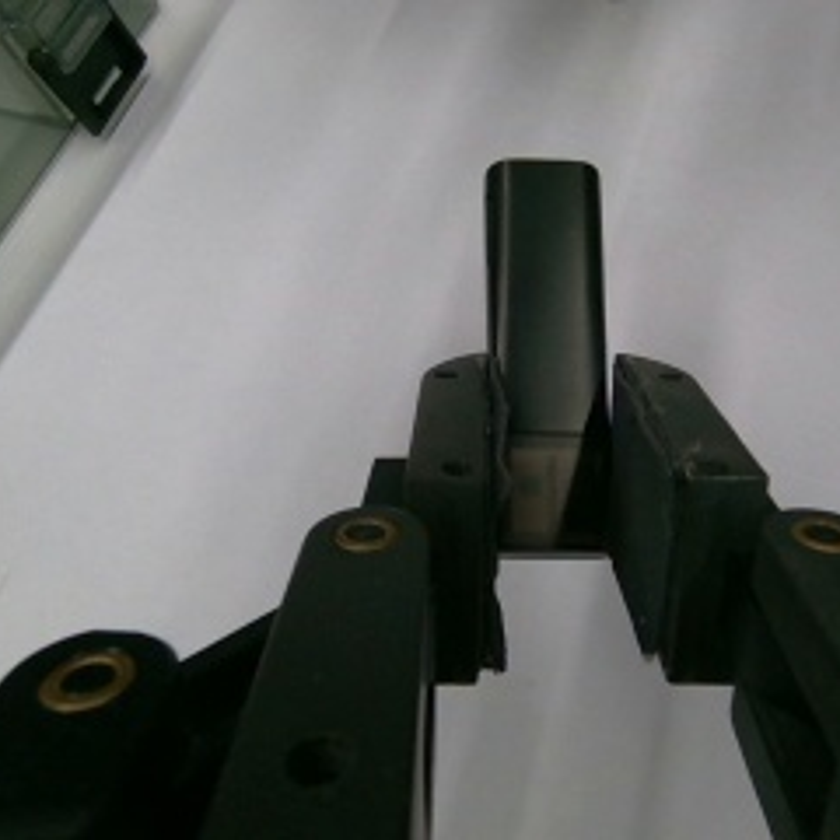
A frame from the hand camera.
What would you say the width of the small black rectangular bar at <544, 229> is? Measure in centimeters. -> 1.4 centimeters
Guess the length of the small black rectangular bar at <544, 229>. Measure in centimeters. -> 5.2 centimeters
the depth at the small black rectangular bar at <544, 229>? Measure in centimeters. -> 10.1 centimeters
